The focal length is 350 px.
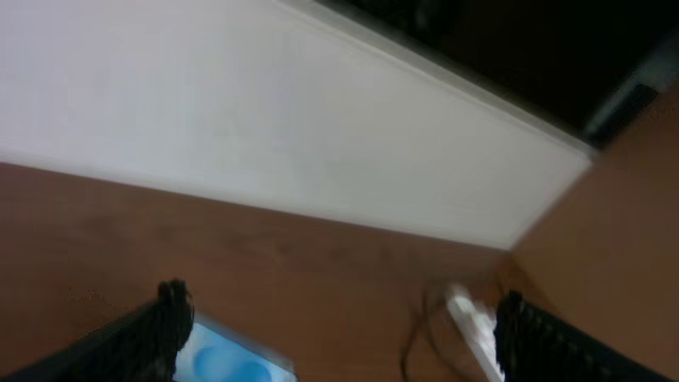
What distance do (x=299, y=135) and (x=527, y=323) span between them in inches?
22.21

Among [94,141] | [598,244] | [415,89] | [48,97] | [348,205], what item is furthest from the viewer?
[598,244]

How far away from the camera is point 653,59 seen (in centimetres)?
84.2

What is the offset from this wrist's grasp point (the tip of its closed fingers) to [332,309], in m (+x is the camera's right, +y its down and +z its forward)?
(-0.014, 0.161, 0.470)

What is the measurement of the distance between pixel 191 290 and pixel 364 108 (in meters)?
0.406

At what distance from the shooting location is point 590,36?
875 millimetres

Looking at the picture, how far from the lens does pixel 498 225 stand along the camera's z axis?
102.1 centimetres

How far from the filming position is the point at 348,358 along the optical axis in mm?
511

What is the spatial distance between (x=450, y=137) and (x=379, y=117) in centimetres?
18.8

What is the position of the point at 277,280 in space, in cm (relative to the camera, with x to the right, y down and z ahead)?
(-10.3, 14.5, 55.5)

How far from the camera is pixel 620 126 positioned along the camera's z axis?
87.2 cm

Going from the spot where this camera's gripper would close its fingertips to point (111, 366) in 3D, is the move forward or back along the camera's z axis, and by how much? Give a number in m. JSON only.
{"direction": "back", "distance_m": 0.027}

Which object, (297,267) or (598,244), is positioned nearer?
(297,267)

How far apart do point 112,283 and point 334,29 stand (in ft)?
1.514

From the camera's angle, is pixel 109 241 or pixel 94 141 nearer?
pixel 109 241

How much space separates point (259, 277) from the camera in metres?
0.542

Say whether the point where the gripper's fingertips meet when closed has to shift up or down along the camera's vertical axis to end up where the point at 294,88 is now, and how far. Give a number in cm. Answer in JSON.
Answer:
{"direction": "up", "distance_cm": 19.8}

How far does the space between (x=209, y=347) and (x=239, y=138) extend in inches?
12.81

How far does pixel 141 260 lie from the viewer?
18.42 inches

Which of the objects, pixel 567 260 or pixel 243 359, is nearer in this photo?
pixel 243 359

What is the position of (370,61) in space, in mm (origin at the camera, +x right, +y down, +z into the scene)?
(48, -214, 568)

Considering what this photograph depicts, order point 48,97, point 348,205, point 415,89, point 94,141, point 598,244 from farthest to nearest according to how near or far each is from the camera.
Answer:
point 598,244
point 348,205
point 415,89
point 94,141
point 48,97

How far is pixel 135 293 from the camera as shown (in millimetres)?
429

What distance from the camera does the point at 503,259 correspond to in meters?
1.027

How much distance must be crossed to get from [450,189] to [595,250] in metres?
0.413

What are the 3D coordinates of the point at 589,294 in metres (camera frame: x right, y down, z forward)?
(0.631, 0.264, 0.868)

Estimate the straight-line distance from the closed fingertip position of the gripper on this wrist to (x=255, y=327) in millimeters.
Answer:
427
